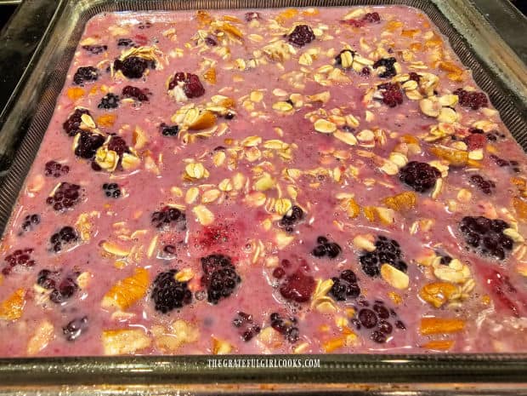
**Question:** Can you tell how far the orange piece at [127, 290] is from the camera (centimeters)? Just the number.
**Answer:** 26

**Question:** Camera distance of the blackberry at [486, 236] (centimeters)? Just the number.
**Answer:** 28

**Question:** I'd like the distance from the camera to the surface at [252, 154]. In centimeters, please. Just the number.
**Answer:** 31

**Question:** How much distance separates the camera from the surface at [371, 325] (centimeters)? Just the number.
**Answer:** 26

